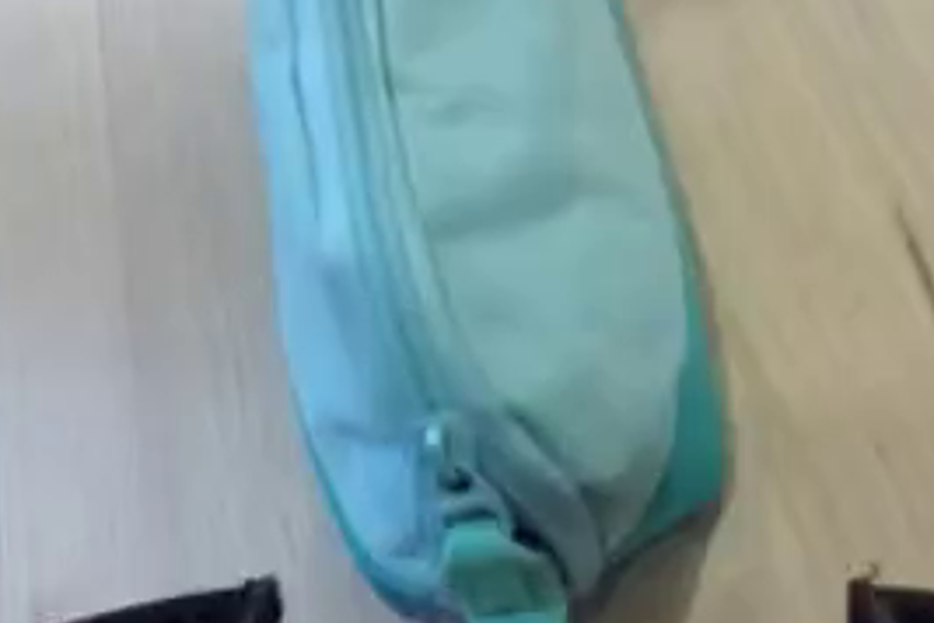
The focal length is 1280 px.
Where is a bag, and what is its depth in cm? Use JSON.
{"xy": [467, 201], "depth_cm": 20.9}
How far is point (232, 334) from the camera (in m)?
0.31
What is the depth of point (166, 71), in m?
0.35
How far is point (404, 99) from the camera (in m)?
0.21
